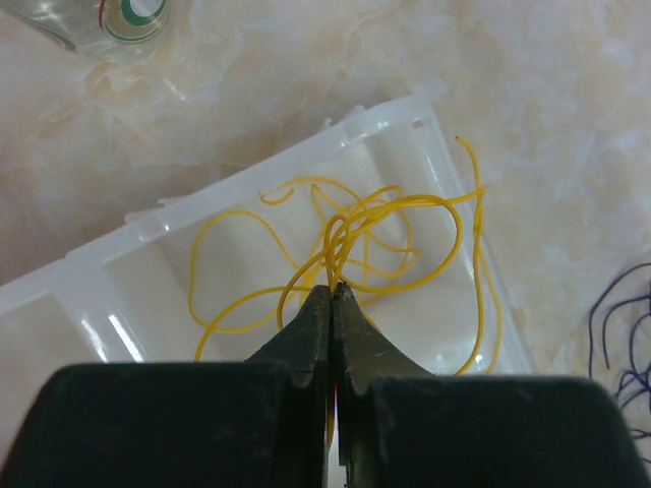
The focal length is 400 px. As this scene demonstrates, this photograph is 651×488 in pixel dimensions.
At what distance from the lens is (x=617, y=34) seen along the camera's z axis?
0.827 ft

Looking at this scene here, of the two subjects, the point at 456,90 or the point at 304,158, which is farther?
the point at 456,90

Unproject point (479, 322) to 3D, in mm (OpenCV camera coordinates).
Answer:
(101, 53, 268)

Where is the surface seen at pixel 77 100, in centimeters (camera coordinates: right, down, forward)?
(-13.8, -7.9, 21.4)

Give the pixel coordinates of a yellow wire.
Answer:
[407, 208]

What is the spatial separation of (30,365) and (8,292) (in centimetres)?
11.0

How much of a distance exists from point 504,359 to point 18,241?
31.5 cm

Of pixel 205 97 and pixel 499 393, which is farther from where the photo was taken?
pixel 205 97

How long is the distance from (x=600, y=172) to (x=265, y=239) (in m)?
0.228

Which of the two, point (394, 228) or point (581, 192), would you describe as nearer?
point (394, 228)

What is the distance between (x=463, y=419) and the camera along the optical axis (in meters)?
0.031

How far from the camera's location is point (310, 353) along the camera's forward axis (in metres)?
0.084

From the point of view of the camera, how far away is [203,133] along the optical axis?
0.226 m

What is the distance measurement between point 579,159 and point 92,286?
291mm

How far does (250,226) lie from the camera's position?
9.18 inches

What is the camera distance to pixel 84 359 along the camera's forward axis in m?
0.236

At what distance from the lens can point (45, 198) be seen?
219mm

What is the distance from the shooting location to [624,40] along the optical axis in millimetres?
253
